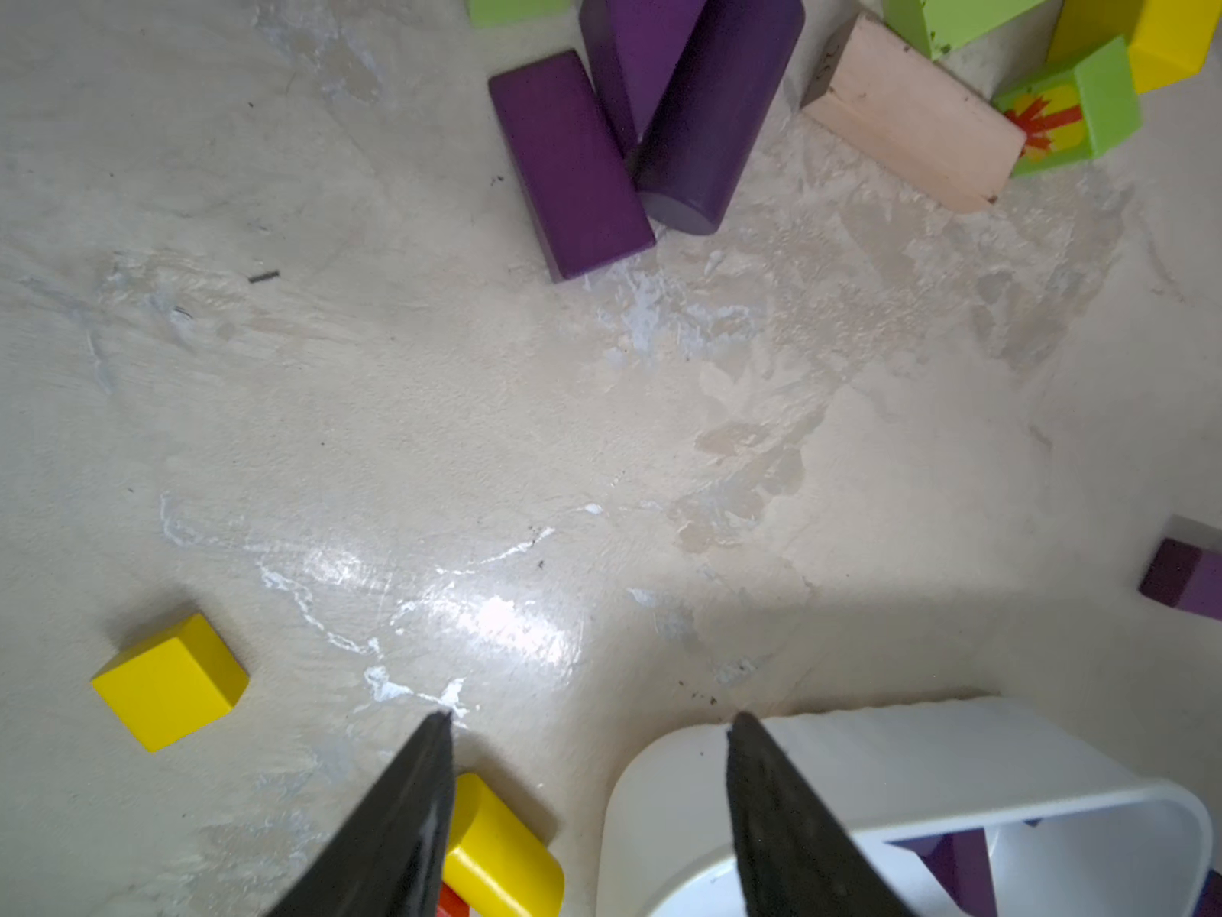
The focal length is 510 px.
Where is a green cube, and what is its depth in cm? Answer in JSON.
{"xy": [1078, 109], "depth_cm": 16.2}
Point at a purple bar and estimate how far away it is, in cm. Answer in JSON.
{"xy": [594, 227], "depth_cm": 14.7}
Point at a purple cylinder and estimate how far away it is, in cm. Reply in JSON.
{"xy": [747, 33], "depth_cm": 13.7}
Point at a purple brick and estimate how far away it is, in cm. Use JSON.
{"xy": [1179, 578], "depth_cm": 24.2}
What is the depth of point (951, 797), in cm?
17.6
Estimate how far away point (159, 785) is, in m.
0.185
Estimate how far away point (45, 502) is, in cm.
15.8
